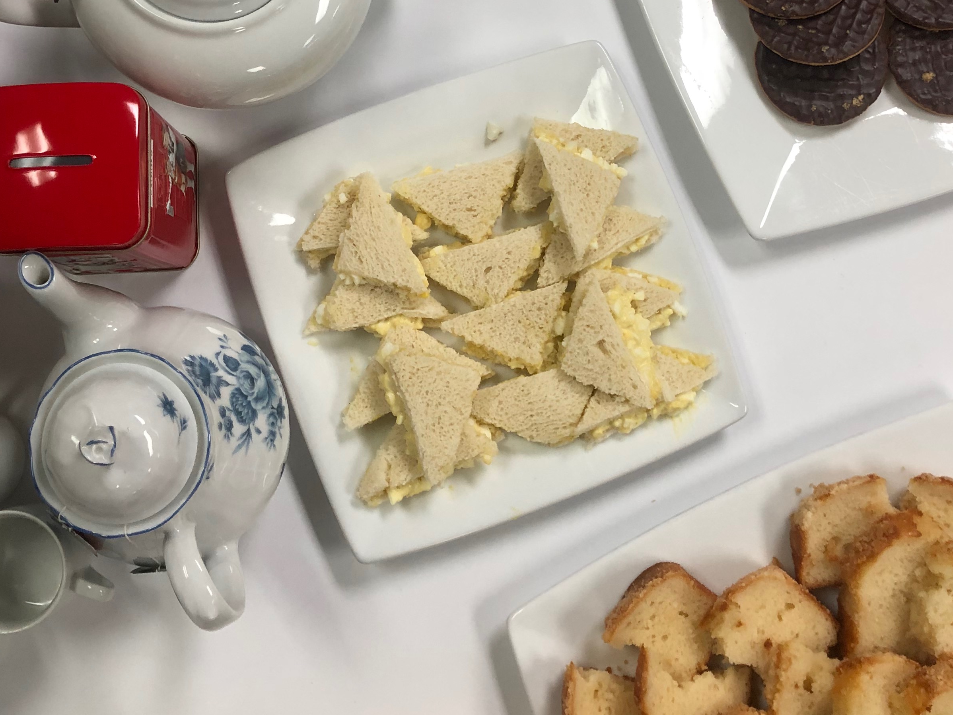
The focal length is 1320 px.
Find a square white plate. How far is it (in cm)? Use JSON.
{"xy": [343, 355], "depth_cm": 79.5}
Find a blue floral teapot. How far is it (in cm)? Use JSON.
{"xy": [157, 437], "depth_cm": 60.3}
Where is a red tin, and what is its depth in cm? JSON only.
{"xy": [83, 178], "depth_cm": 62.9}
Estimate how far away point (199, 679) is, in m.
0.79
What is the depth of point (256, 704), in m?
0.79
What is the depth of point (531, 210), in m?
0.82
